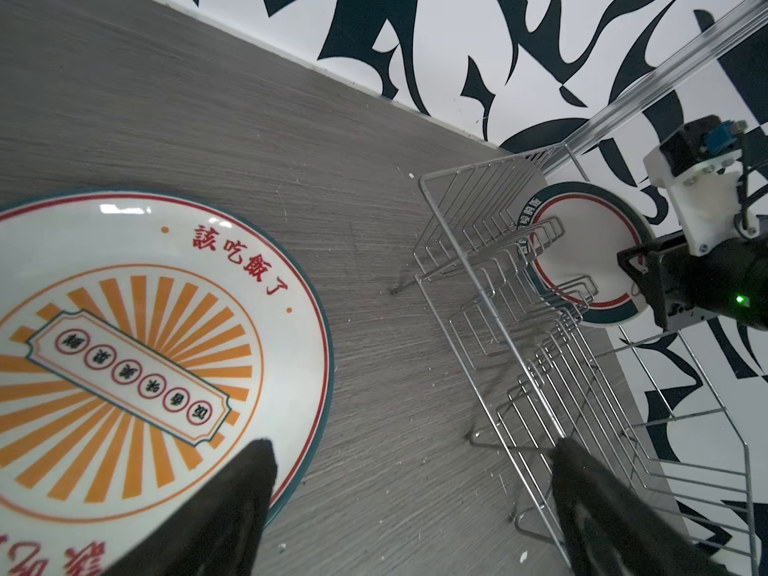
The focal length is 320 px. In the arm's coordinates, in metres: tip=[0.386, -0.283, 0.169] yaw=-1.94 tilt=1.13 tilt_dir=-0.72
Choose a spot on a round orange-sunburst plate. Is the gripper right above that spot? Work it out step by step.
Round orange-sunburst plate: pixel (133, 349)
Where the gripper would land: (258, 477)
Error right in the picture ≈ -0.083 m
Error up in the picture ≈ 0.058 m
Picture right, in the arm's axes = (cos(yaw), sin(yaw)) = (cos(-1.94), sin(-1.94)) = (-0.361, -0.933)
Picture up, in the arm's axes = (-sin(yaw), cos(yaw)) = (0.933, -0.361)
Move = error right · picture right + error up · picture up = -0.083 · (-0.361, -0.933) + 0.058 · (0.933, -0.361) = (0.084, 0.057) m
Goal = tip + move = (0.386, -0.283) + (0.084, 0.057) = (0.470, -0.226) m
Distance to move = √(0.084² + 0.057²) = 0.102 m
Lined up (within 0.02 m)? 0.102 ≥ 0.02, so no
